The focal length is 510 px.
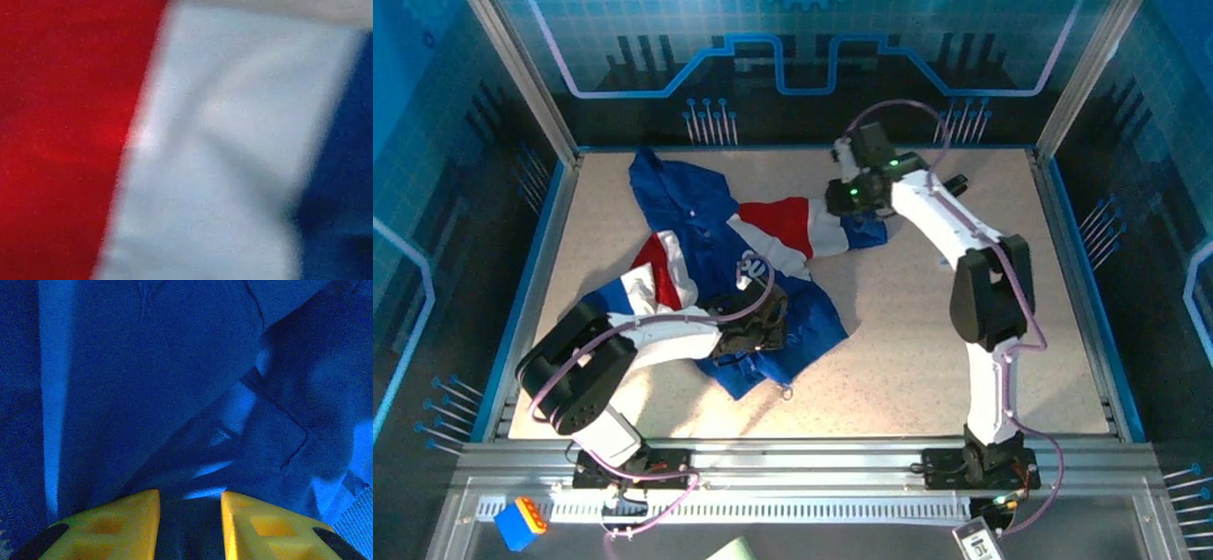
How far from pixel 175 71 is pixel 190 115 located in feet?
0.066

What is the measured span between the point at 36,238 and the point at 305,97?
0.428 feet

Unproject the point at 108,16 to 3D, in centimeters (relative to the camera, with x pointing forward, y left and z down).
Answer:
(22.7, 3.5, -5.5)

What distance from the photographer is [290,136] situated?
20.9 cm

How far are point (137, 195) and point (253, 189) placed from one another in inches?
1.95

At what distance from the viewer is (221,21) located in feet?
0.730

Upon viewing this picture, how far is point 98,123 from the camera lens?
0.219m

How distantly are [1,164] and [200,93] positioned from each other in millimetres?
92

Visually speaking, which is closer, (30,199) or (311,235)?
(311,235)

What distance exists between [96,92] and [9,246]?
0.258ft

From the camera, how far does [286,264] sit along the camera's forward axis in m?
0.196

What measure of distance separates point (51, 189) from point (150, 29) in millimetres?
82

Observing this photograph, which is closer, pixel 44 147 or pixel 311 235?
pixel 311 235

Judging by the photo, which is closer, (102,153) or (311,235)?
(311,235)

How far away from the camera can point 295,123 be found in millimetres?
211

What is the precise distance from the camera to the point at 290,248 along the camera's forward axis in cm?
19.7

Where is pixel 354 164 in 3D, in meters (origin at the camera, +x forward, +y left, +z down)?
(0.201, -0.066, 0.010)

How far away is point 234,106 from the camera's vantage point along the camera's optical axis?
0.216 meters

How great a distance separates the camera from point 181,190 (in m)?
0.214

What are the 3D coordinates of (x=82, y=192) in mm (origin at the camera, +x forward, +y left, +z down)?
(220, 46, 23)

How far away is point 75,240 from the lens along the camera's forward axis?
218 mm
